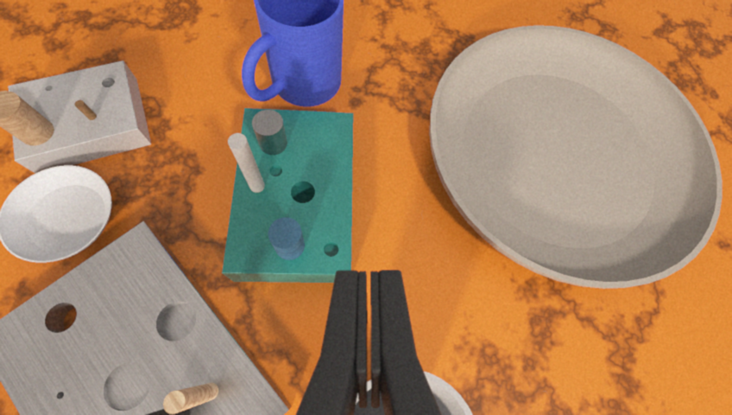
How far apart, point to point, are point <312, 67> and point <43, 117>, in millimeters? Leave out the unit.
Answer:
218
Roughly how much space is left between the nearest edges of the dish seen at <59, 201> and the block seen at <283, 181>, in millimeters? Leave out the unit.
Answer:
97
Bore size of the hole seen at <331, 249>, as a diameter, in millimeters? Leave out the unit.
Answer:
11
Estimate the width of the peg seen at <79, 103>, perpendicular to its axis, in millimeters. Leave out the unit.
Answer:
7
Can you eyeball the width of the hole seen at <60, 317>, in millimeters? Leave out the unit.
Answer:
21
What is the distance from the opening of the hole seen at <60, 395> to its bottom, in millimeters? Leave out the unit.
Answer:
4
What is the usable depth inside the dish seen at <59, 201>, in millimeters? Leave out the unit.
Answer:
14
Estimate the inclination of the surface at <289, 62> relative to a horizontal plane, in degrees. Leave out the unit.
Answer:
90
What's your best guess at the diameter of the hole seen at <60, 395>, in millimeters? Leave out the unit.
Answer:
4
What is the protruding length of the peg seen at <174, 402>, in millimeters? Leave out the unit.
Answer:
63
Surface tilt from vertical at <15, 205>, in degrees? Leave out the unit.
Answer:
36
